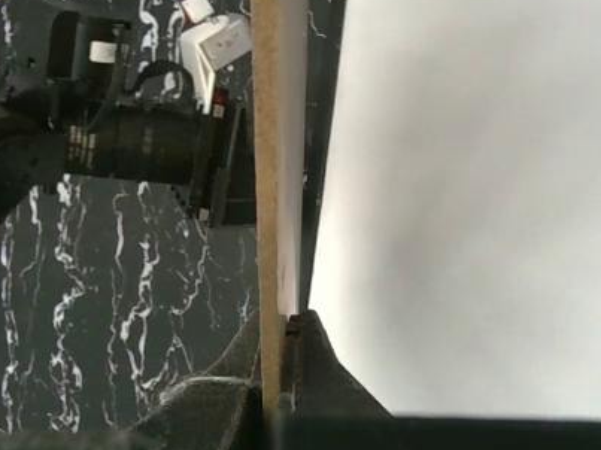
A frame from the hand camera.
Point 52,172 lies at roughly 43.0 cm from the camera.
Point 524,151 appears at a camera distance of 50.6 cm.
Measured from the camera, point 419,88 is 55.5 cm away.
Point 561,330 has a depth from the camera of 47.8 cm.
